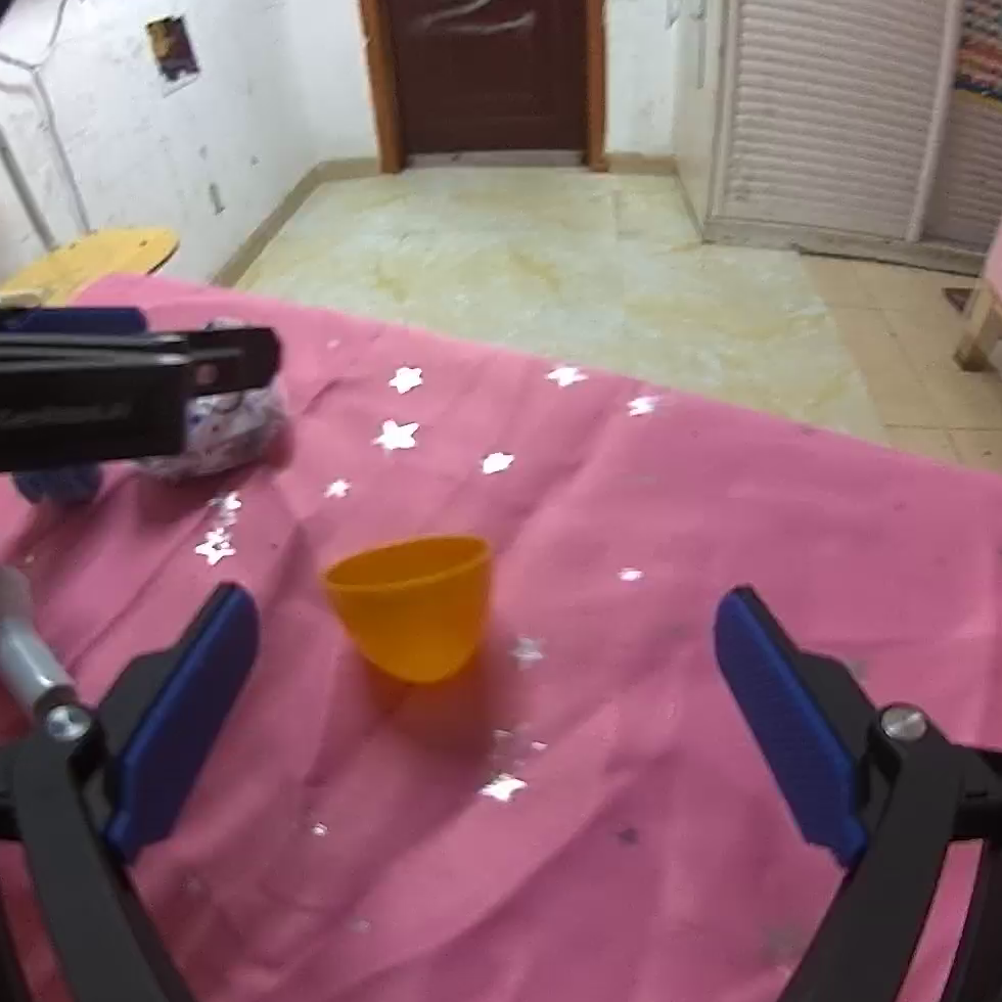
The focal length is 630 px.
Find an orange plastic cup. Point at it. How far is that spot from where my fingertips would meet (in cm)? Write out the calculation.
Where the fingertips would meet: at (492, 606), depth ≈ 12.9 cm
Orange plastic cup: at (414, 601), depth ≈ 13.2 cm
Forward = object depth - fingertip depth = 13.2 - 12.9 = 0.3 cm
Right of the fingertips ≈ -1.7 cm
Down from the fingertips ≈ 0.0 cm
Straight-line distance = √(forward² + right² + down²) = √(0.3² + (-1.7)² + 0.0²) = 1.7 cm
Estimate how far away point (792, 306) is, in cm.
155.2
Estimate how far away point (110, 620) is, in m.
0.164
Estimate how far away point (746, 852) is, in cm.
11.1
